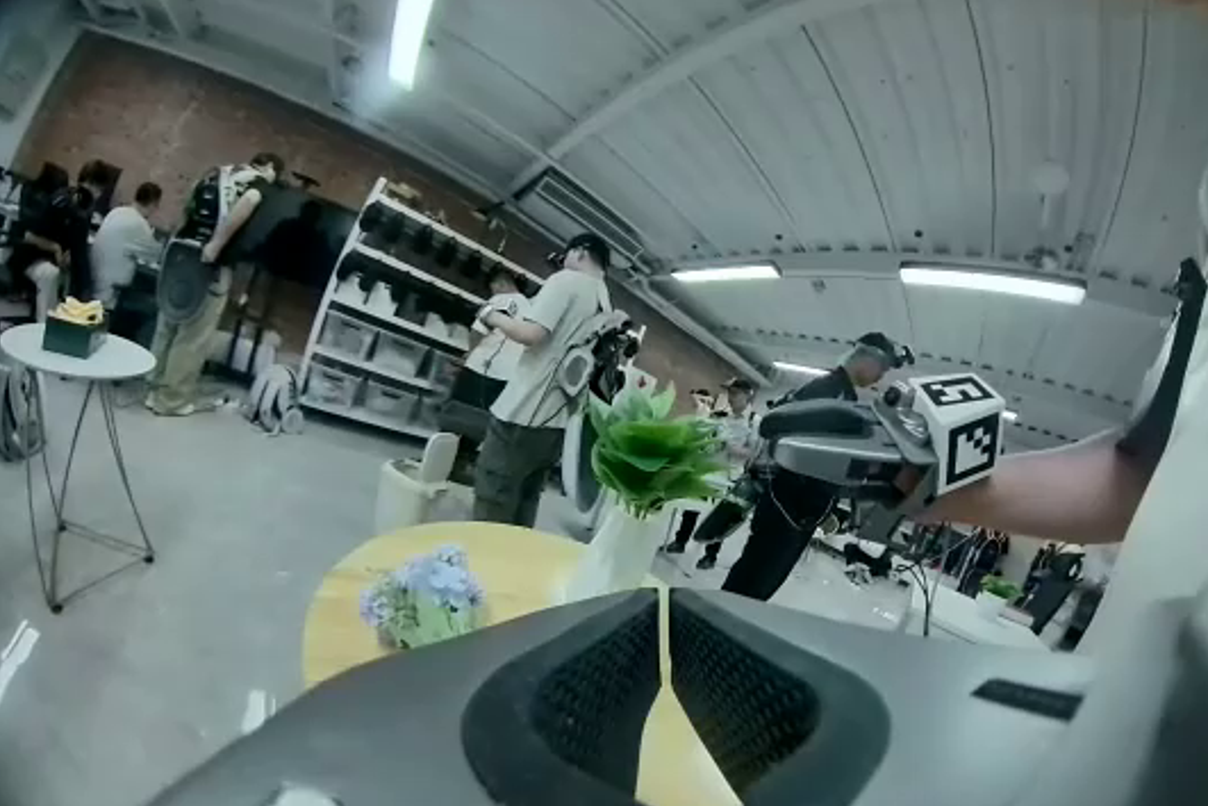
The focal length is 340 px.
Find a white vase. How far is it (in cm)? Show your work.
Position in the image: (617, 561)
Edges: (590, 542), (647, 574)
Span in pixels = √((647 - 590)² + (574 - 542)²) = 65 px
Physical span ≈ 6.6 cm
Depth = focal length × physical span / span in pixels = 340 × 6.6 / 65 = 34.5 cm
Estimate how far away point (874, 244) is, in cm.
223.7
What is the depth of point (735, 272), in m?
2.924
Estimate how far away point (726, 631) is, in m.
0.082
